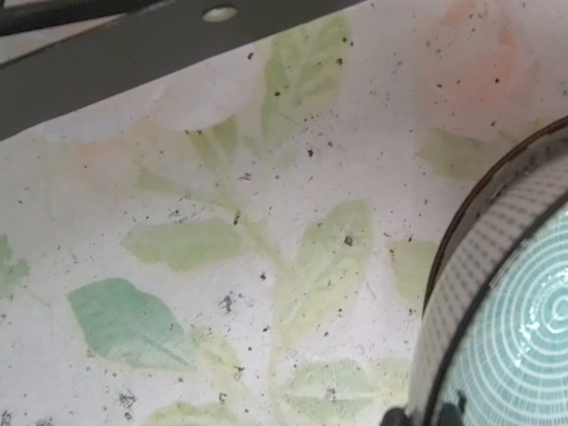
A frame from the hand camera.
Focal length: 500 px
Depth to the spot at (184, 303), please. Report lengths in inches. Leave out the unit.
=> 8.4
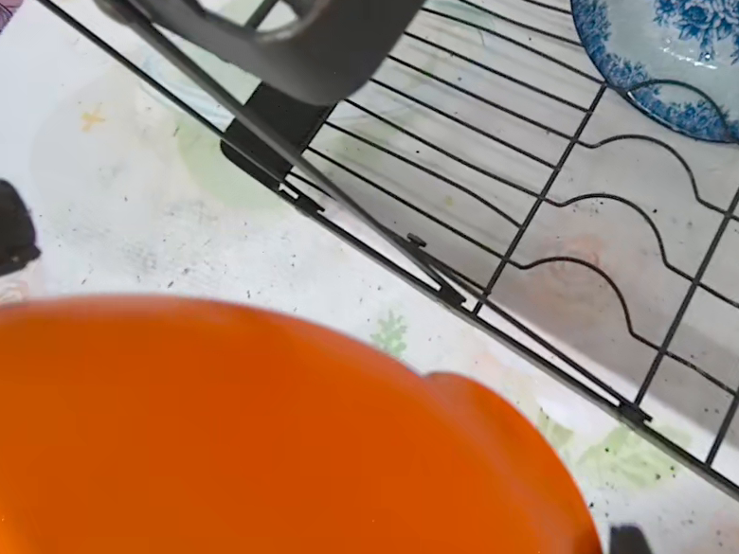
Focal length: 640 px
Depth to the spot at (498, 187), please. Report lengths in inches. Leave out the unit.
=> 13.9
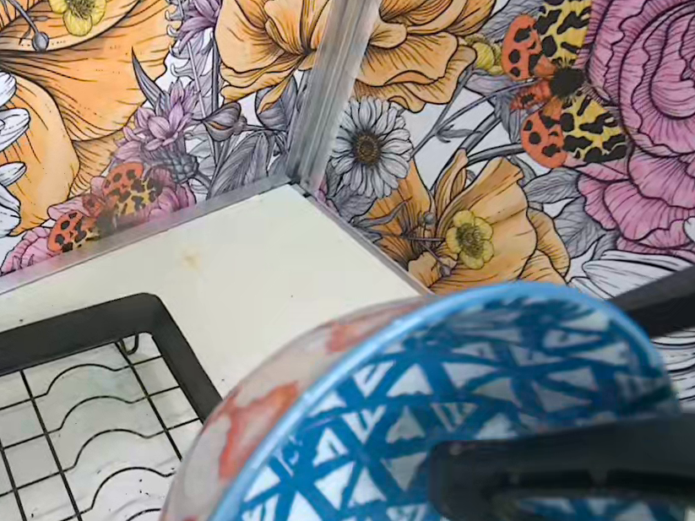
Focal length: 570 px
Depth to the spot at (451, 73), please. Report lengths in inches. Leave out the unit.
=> 27.4
